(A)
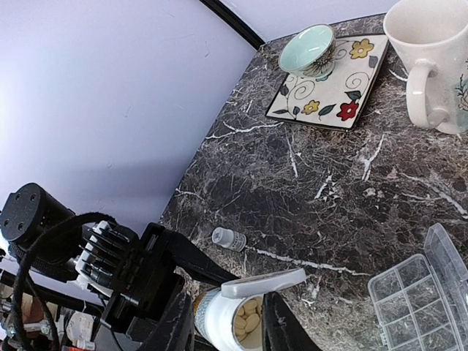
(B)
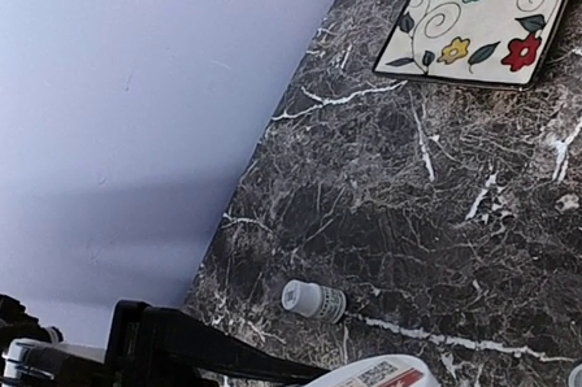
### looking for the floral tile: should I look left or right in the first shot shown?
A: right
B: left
A: right

